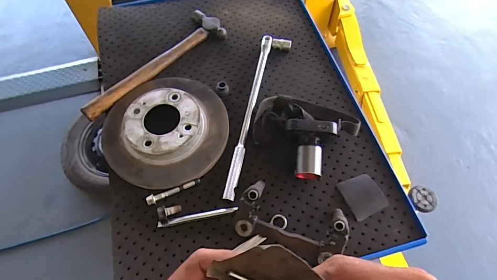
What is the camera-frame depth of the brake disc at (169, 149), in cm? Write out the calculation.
Edges: (101, 133), (229, 133)
Actual size parallel to the image plane ≈ 23.0 cm
Apparent size = 229 − 101 = 128 px
Focal length ≈ 310 px
Depth = focal length × actual size ÷ apparent size = 310 × 23.0 ÷ 128 = 55.7 cm
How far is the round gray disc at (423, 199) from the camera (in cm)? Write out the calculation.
Edges: (410, 198), (437, 198)
Actual size parallel to the image plane ≈ 11.8 cm
Apparent size = 437 − 410 = 27 px
Depth = focal length × actual size ÷ apparent size = 310 × 11.8 ÷ 27 = 135.5 cm
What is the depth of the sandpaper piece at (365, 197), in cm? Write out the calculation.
Edges: (351, 177), (374, 214)
Actual size parallel to the image plane ≈ 7.0 cm
Apparent size = √((374 − 351)² + (214 − 177)²) = 44 px
Depth = focal length × actual size ÷ apparent size = 310 × 7.0 ÷ 44 = 49.3 cm
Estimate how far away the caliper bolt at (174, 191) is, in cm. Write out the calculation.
Edges: (146, 203), (199, 179)
Actual size parallel to the image plane ≈ 9.7 cm
Apparent size = √((199 − 146)² + (203 − 179)²) = 58 px
Depth = focal length × actual size ÷ apparent size = 310 × 9.7 ÷ 58 = 51.8 cm
